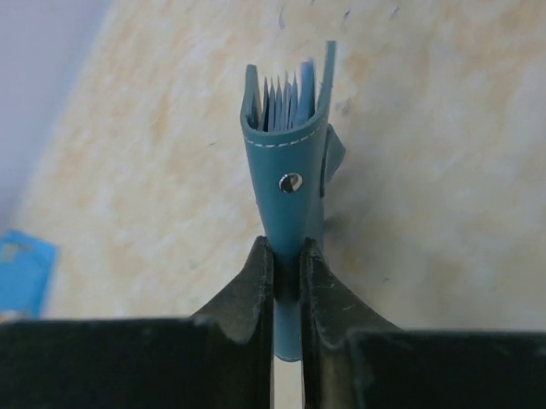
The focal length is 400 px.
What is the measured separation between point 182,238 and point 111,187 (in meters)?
0.14

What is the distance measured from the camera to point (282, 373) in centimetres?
22.4

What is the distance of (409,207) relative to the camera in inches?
7.59

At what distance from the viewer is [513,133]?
16.8 centimetres

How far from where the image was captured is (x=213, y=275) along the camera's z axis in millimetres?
279

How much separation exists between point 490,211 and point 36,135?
0.59 meters

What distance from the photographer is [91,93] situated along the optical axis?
19.81 inches

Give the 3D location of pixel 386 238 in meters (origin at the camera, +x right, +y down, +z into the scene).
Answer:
(0.057, 0.017, 0.198)

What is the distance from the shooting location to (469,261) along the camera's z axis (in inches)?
6.68

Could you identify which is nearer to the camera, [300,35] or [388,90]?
[388,90]

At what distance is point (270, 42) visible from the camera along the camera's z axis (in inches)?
11.37

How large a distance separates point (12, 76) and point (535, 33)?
0.57 m

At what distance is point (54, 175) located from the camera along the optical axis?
526 mm

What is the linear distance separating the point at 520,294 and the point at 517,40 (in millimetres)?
113

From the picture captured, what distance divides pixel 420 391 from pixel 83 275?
1.412ft

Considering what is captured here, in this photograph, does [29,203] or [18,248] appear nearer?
[18,248]

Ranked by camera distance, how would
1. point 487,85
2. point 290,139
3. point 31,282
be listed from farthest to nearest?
point 31,282, point 487,85, point 290,139

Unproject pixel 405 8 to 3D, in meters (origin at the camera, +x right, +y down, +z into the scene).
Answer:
(0.074, -0.110, 0.217)

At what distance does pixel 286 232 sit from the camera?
0.12 m

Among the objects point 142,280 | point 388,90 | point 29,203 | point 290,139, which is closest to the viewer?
point 290,139

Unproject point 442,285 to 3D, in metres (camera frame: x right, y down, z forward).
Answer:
(0.076, 0.036, 0.175)

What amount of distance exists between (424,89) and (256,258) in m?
0.14

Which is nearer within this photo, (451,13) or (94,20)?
(451,13)
